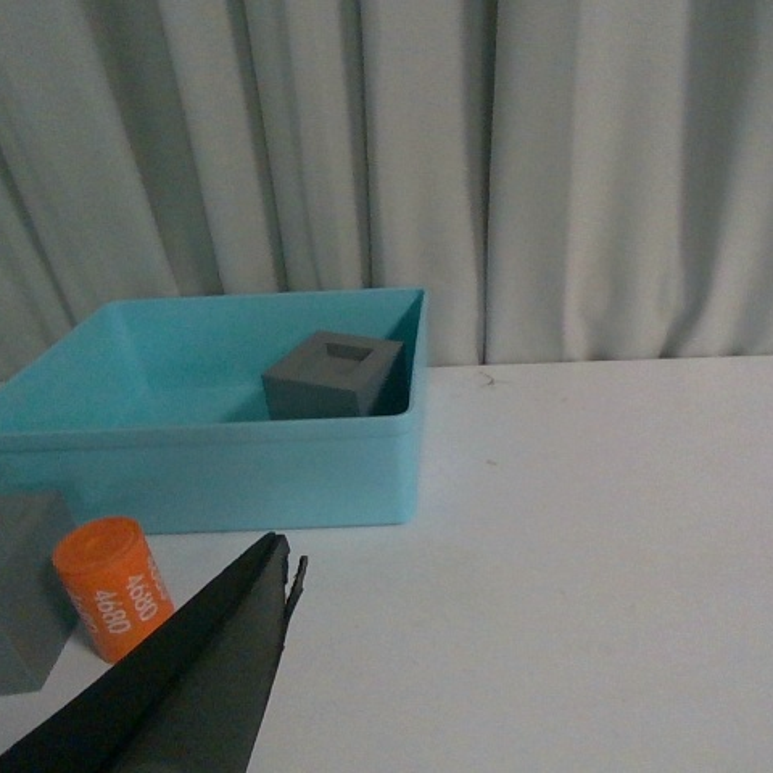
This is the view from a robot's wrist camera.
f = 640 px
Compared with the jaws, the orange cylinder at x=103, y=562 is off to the left.
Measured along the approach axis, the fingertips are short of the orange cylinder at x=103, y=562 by 7 in.
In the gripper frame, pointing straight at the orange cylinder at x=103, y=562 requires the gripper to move down.
